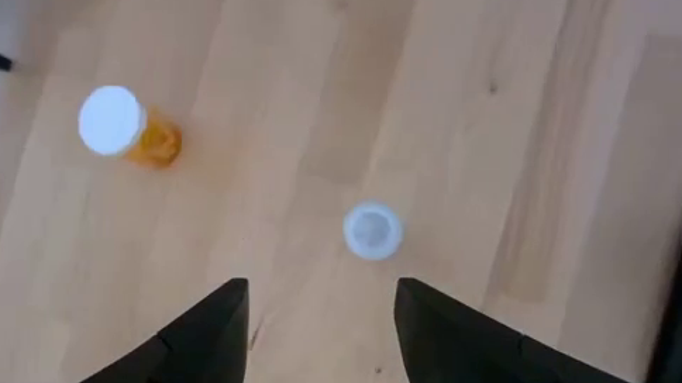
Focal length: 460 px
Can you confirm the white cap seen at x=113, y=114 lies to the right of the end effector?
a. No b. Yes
a. No
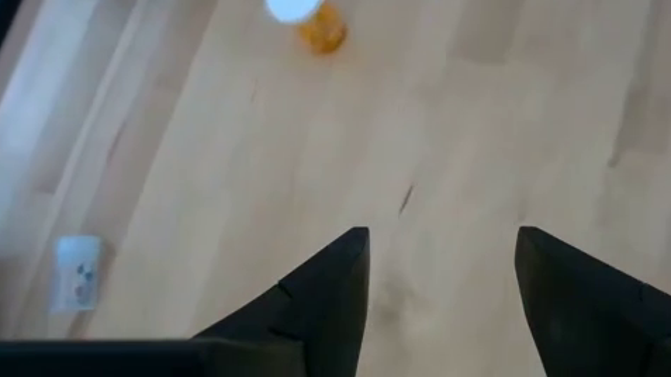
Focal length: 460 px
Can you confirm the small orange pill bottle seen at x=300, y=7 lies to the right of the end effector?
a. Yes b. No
b. No
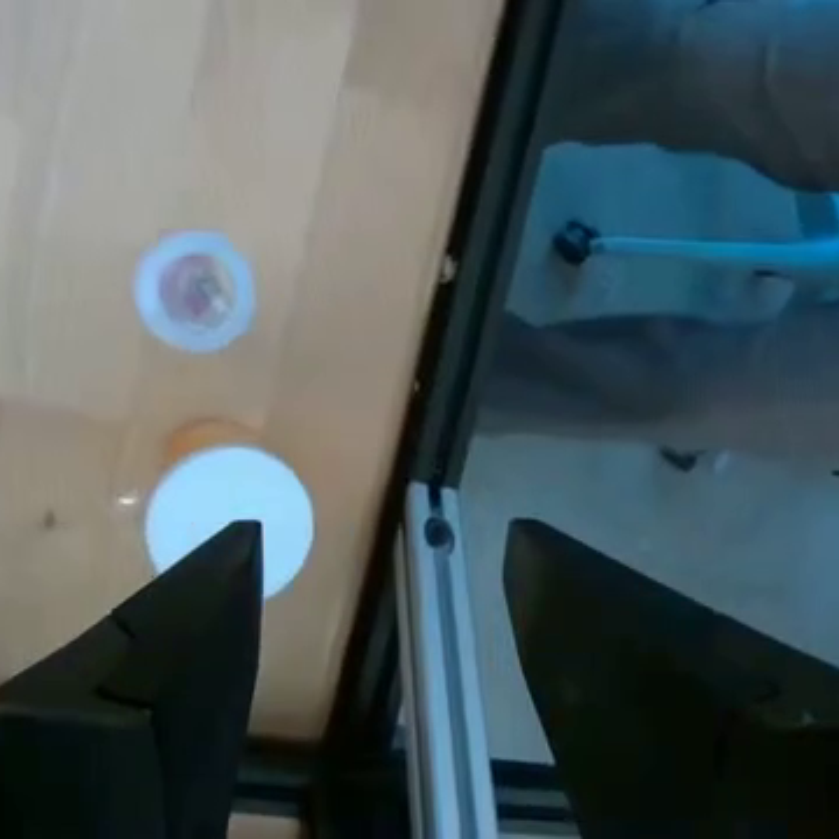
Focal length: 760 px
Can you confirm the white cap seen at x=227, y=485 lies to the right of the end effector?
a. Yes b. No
b. No
